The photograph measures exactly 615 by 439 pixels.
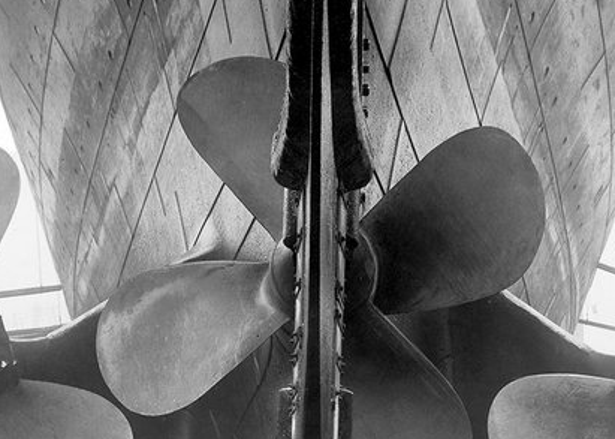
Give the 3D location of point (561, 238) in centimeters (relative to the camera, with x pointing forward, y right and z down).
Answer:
(759, 175, 13)

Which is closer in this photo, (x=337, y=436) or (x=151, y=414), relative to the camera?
(x=337, y=436)

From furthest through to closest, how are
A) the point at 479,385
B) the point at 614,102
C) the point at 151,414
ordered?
the point at 614,102 → the point at 479,385 → the point at 151,414

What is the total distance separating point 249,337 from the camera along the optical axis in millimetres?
5271

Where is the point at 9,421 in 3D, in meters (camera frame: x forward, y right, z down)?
(6.09, -1.62, 1.10)

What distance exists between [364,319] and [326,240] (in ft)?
2.97

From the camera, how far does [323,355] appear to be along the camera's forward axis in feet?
14.6

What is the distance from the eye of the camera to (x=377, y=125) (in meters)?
5.52

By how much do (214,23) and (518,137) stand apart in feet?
6.28

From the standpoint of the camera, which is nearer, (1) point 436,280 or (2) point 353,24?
(2) point 353,24

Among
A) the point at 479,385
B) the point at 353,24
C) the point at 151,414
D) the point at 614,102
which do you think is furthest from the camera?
the point at 614,102

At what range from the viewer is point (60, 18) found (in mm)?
6689

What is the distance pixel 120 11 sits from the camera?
628cm

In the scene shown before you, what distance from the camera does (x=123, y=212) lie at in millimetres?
6797

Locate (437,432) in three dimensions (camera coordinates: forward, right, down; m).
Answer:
(5.47, 0.65, 1.06)

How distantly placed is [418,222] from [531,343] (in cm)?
134

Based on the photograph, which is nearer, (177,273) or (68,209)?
(177,273)

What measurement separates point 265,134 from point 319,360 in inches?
48.8

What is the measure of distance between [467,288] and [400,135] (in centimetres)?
85

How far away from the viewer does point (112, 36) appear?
643 cm

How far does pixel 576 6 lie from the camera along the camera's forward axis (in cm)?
650

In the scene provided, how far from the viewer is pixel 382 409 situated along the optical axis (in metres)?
5.50

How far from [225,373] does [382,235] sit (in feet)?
3.29
